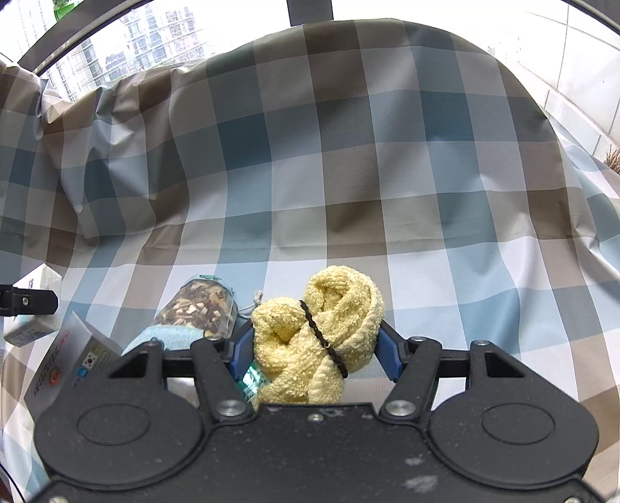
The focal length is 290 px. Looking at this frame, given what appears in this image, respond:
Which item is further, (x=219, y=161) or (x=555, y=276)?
(x=219, y=161)

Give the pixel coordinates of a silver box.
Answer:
[74, 359]

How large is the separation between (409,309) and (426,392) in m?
0.200

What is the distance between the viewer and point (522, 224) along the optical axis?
272 mm

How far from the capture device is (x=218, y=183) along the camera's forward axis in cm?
35.6

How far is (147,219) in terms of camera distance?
0.369 metres

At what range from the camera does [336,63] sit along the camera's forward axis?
28.8cm

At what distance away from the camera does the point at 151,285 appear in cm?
31.0

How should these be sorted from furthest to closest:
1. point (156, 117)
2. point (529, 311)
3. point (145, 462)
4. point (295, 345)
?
point (156, 117) → point (529, 311) → point (295, 345) → point (145, 462)

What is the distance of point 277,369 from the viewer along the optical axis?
11.0 cm

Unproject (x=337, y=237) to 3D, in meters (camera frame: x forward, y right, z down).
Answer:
(0.314, 0.021, -0.019)

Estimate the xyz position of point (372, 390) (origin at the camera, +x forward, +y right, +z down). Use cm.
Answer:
(21.2, 4.4, 11.0)

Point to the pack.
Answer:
(46, 278)

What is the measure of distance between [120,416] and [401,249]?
0.928 ft

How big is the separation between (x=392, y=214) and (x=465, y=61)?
233 millimetres

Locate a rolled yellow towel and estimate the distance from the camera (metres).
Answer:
(321, 332), 0.117 metres

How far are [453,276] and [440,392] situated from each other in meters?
0.120

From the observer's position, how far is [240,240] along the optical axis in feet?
1.091

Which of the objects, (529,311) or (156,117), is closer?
(529,311)

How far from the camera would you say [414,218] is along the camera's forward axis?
29.9 cm
